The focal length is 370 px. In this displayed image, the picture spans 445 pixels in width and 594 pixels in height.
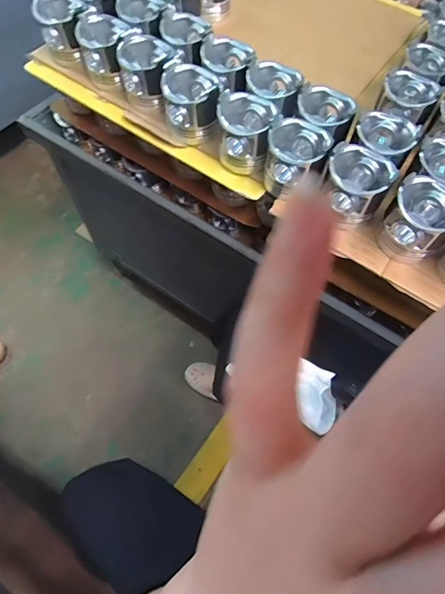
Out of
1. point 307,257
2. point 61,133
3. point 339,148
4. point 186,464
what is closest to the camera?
point 339,148

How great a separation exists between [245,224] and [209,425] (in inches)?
26.76

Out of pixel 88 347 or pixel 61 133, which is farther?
pixel 88 347

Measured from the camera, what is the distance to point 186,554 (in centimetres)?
61.7

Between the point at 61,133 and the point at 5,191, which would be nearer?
the point at 61,133

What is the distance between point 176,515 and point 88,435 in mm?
492

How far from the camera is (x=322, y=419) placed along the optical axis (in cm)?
54.7

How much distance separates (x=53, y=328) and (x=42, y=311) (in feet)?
0.227

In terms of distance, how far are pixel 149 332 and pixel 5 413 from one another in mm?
470

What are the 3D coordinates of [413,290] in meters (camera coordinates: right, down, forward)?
(0.242, -0.009, 0.464)

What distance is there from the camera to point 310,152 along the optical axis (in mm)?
497

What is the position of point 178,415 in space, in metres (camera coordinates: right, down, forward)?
(-0.127, 0.346, 1.109)

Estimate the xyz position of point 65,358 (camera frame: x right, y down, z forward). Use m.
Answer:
(-0.455, 0.178, 1.102)

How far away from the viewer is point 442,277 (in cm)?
46.9

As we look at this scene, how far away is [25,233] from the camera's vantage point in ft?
4.567

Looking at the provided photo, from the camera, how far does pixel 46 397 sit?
3.451 feet

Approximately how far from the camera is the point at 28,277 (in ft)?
4.255

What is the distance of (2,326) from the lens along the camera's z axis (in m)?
1.263

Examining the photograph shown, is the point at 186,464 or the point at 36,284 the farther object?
the point at 36,284

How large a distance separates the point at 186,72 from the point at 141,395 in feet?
2.836

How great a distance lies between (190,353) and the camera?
1.188 m

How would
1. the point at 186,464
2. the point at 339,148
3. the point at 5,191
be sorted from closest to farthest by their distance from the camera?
the point at 339,148 < the point at 186,464 < the point at 5,191

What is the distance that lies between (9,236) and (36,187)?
9.17 inches
